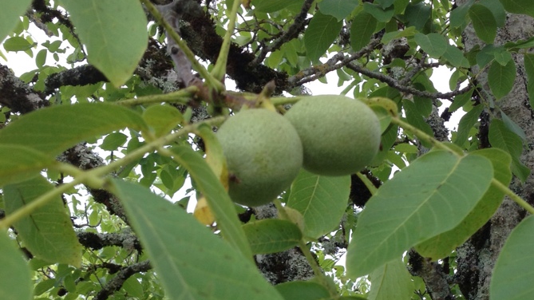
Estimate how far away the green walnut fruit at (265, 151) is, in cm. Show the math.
Edge pixels: (259, 108), (259, 206)
True size ≈ 4.4 cm
Size in the image = 206 − 108 = 98 px
Focal length ≈ 730 px
Depth = focal length × true size / size in the image = 730 × 4.4 / 98 = 32.8 cm
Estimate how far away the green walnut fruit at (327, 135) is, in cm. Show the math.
Edge pixels: (285, 117), (377, 117)
True size ≈ 4.6 cm
Size in the image = 377 − 285 = 92 px
Depth = focal length × true size / size in the image = 730 × 4.6 / 92 = 36.5 cm
